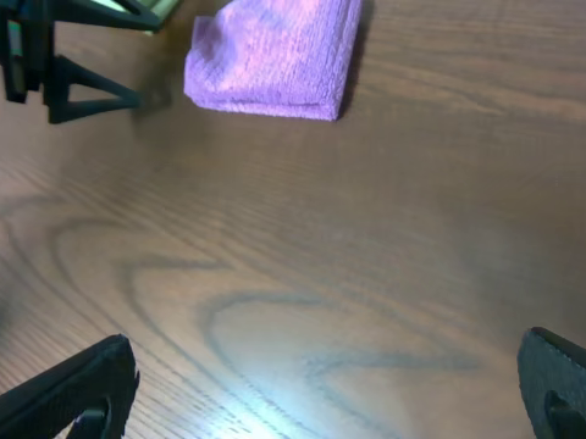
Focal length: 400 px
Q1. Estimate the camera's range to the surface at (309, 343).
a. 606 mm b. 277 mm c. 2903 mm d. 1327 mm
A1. b

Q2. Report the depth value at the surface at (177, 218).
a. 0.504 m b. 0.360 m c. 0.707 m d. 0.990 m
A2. b

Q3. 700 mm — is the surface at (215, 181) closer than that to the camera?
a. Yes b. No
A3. a

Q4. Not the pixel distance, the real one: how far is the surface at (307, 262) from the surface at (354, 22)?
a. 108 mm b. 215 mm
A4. b

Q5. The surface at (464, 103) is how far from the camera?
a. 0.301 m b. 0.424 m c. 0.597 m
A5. a

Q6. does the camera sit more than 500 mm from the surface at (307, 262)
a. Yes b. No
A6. b

